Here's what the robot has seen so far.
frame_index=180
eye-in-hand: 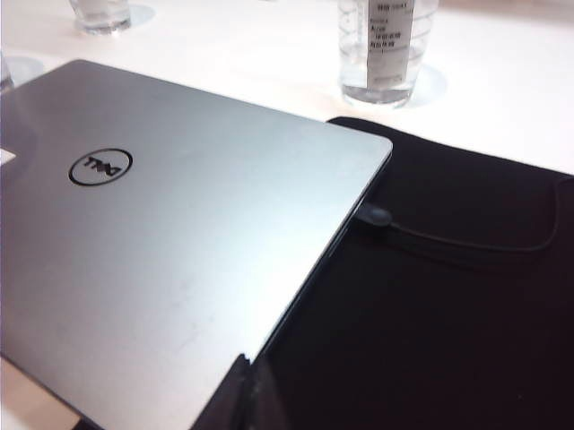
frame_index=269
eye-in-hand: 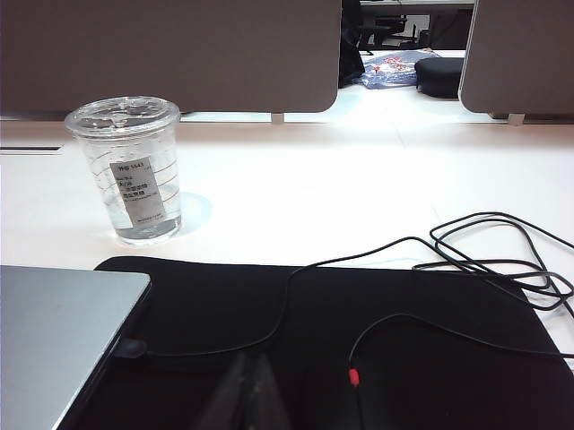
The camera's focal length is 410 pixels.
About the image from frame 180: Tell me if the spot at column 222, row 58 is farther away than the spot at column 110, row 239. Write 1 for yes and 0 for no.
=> 1
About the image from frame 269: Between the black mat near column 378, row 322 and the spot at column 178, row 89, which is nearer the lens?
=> The black mat near column 378, row 322.
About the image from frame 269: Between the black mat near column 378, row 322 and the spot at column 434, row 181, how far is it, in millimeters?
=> Approximately 272 millimetres.
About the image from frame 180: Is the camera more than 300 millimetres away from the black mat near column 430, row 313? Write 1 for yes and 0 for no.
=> 0
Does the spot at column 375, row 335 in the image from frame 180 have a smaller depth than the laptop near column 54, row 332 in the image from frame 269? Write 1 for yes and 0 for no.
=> 1
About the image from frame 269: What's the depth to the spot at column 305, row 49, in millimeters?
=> Approximately 641 millimetres.
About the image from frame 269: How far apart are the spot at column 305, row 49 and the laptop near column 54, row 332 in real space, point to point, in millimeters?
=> Approximately 530 millimetres.
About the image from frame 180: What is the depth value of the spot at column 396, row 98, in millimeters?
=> Approximately 351 millimetres.
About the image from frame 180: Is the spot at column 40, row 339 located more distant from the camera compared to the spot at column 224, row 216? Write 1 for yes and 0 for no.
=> 0
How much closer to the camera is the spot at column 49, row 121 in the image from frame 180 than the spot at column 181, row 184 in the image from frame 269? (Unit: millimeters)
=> 204 millimetres.
